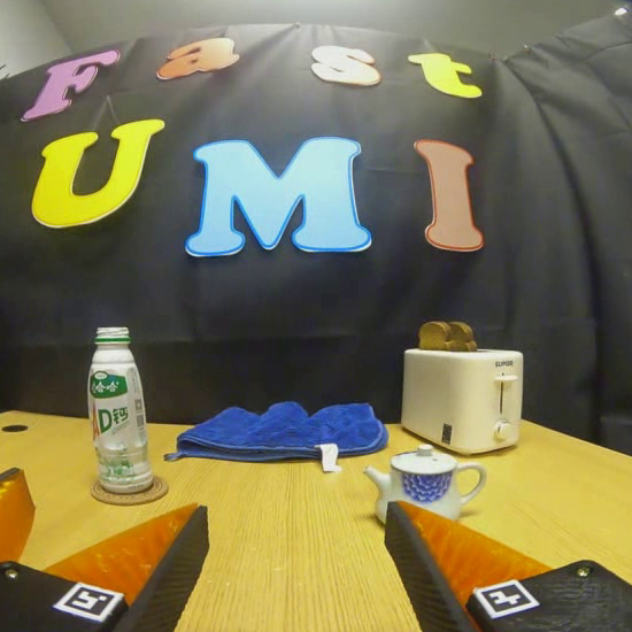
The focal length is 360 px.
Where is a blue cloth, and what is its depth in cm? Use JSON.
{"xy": [277, 434], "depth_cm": 50.5}
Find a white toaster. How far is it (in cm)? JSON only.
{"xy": [461, 386], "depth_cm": 47.0}
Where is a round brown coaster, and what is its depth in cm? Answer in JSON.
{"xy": [154, 490], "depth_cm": 36.3}
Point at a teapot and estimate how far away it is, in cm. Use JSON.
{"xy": [419, 480], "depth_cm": 27.2}
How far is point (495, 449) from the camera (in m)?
0.461
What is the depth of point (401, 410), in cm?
70.4
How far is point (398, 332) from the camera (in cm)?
70.4
